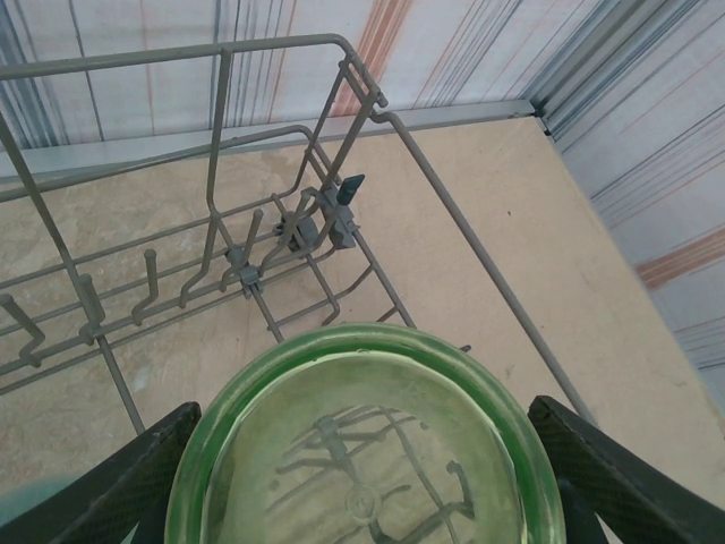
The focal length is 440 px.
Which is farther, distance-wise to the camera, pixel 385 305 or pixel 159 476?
pixel 385 305

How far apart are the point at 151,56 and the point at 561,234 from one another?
1.368 feet

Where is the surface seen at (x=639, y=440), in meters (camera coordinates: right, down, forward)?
(0.249, 0.151, 0.386)

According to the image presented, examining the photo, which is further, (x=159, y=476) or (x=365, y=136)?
(x=365, y=136)

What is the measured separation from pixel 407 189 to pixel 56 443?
0.324m

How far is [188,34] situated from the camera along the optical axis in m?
0.304

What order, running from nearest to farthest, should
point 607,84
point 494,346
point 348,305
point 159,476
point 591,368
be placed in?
point 159,476 < point 348,305 < point 494,346 < point 591,368 < point 607,84

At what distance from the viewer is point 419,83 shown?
18.14 inches

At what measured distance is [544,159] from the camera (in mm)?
508

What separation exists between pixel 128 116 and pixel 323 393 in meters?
0.340

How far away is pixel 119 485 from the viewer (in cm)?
6.2

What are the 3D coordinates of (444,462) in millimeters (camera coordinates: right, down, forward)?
(17, 37, 84)

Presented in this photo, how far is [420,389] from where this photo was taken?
0.089 metres

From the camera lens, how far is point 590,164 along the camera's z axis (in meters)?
0.562

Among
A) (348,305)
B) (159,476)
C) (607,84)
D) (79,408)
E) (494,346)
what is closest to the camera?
(159,476)

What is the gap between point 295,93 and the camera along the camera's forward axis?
1.309 feet

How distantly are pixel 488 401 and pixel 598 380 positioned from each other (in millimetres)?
375

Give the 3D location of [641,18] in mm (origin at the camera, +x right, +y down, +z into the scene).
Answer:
(300, -264, 461)

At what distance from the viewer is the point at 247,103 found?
385 millimetres

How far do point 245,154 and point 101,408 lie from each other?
0.714ft

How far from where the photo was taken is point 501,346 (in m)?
0.377

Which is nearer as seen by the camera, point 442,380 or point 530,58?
point 442,380

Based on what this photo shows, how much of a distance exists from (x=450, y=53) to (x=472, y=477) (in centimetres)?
44.3
